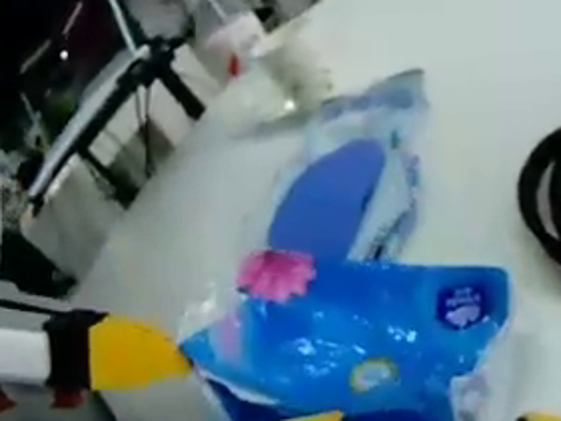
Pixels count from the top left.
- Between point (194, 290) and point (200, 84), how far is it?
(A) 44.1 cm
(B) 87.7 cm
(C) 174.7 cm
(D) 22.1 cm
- (C)
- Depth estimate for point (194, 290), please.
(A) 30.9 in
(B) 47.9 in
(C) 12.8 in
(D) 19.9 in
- (C)
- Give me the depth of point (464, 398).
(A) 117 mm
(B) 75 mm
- (A)
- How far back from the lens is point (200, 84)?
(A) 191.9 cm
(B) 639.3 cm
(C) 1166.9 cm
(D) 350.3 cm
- (A)
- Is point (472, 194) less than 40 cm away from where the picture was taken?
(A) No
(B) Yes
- (B)
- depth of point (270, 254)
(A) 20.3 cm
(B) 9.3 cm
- (A)
